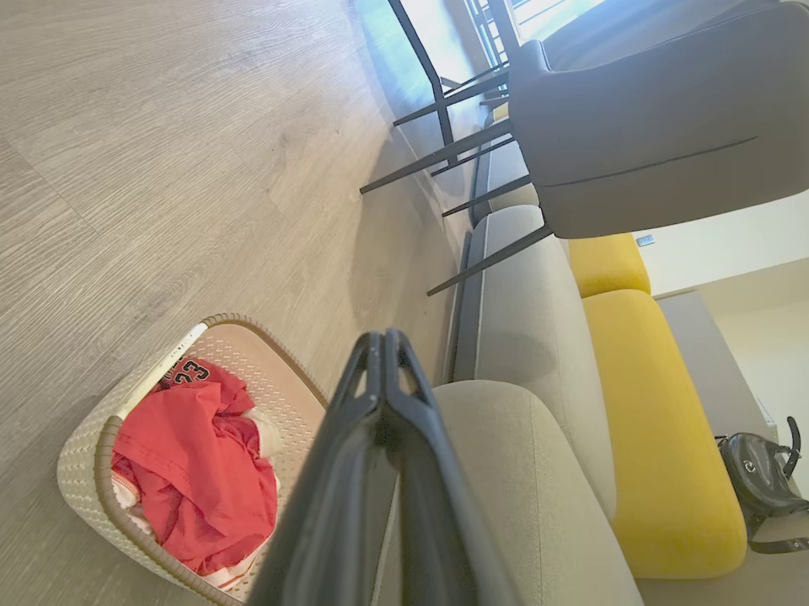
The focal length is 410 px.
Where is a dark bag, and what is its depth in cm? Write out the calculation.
Location: (766, 479)
Opposite edges: (762, 437), (798, 551)
Span in pixels = sqrt((798 - 762)**2 + (551 - 437)**2) = 120 px
Actual span ~ 38.9 cm
Distance = focal length * actual span / span in pixels = 410 * 38.9 / 120 = 132.9 cm
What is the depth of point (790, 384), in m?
1.932
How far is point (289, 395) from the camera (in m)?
0.528
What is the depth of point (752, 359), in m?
2.113
